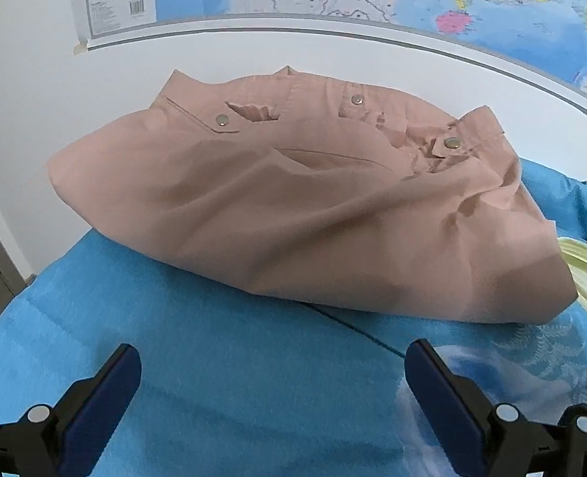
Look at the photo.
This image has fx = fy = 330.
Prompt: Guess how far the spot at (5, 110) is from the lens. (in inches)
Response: 20.2 inches

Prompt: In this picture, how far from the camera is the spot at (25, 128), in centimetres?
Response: 53.7 centimetres

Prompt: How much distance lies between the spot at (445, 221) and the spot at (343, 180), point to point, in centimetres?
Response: 8.5 centimetres

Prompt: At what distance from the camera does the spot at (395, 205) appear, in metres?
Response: 0.231 metres

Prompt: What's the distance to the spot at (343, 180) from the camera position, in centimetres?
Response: 24.4 centimetres

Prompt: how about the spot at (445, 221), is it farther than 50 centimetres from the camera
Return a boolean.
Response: False

